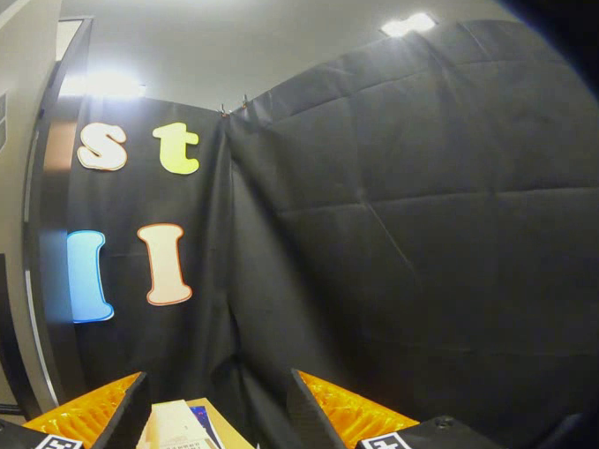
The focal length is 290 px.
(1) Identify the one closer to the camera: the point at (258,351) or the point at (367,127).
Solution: The point at (367,127)
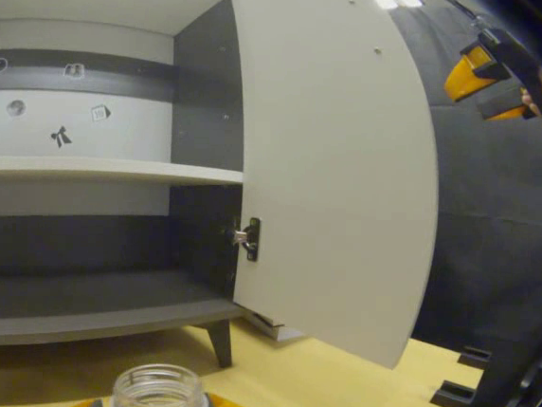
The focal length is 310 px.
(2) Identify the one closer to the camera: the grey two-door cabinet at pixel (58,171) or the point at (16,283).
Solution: The grey two-door cabinet at pixel (58,171)
